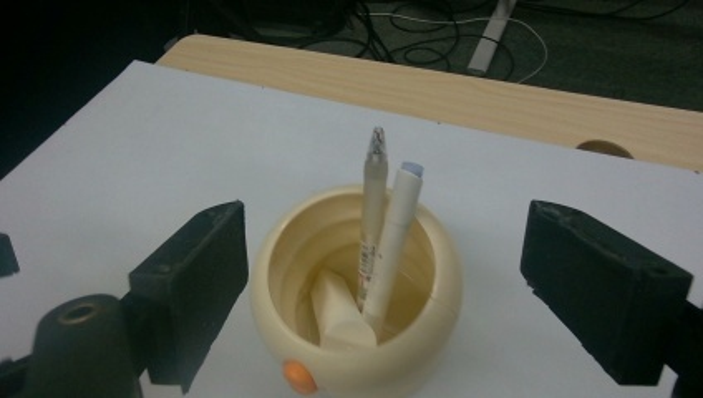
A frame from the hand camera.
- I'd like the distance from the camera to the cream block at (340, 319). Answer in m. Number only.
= 0.171
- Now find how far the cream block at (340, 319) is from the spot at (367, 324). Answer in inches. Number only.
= 0.5
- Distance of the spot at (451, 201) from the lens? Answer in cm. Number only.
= 28.7
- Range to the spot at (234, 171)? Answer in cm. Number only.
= 33.5
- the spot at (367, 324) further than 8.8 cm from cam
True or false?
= True.
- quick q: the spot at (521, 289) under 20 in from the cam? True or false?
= True.
